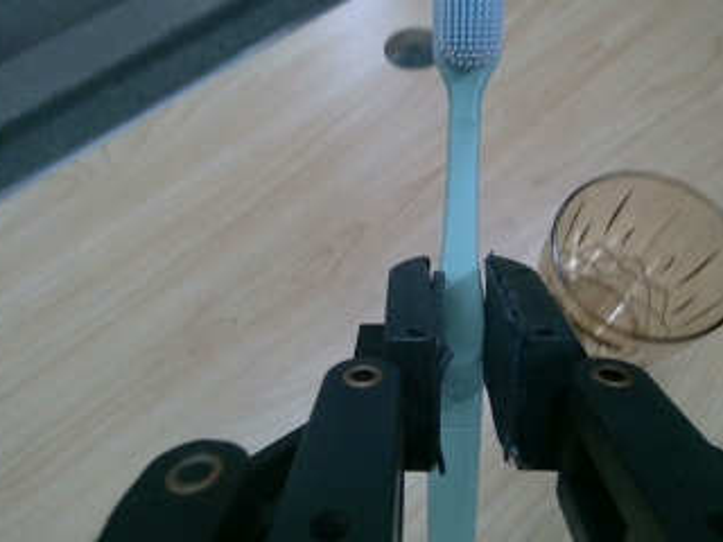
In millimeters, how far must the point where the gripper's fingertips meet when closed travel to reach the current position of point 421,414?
38

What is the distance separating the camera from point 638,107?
345mm

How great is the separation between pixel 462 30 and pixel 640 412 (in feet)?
0.232

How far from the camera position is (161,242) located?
13.51 inches

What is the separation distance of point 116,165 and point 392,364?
368mm

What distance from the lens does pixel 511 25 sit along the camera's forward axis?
15.65 inches

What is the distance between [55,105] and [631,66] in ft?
4.777

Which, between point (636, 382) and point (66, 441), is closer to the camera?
point (636, 382)

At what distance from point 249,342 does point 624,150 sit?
28.4 cm

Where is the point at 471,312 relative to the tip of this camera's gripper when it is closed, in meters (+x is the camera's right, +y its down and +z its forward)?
(0.002, 0.001, -0.014)

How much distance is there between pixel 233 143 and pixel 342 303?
0.158 m

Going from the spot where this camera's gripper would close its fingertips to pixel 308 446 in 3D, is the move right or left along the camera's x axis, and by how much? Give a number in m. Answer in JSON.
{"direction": "left", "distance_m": 0.027}

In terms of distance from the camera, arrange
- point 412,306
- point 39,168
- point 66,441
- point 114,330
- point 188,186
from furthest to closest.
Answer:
point 39,168
point 188,186
point 114,330
point 66,441
point 412,306

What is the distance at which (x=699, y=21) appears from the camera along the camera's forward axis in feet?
1.227

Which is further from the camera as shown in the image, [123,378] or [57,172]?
[57,172]

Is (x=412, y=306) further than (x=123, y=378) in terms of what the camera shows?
No

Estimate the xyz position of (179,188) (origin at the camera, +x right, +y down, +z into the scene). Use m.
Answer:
(-0.128, -0.059, 0.363)

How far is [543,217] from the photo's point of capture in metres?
0.315

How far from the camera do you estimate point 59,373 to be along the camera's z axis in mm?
309

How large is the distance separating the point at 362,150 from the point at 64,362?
23.4cm

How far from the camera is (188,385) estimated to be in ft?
0.970

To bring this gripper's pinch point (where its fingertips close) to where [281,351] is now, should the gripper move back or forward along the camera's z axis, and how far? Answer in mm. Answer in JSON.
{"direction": "forward", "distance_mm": 185}

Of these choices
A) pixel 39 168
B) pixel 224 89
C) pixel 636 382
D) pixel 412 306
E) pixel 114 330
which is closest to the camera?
pixel 636 382

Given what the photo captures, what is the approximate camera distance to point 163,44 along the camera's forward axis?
1.432 m

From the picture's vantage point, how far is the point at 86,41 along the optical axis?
1.469 metres

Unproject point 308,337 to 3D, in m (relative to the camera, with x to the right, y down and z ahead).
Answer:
(-0.031, 0.040, 0.299)

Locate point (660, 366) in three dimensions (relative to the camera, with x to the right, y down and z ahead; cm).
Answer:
(17.1, 5.5, 26.3)
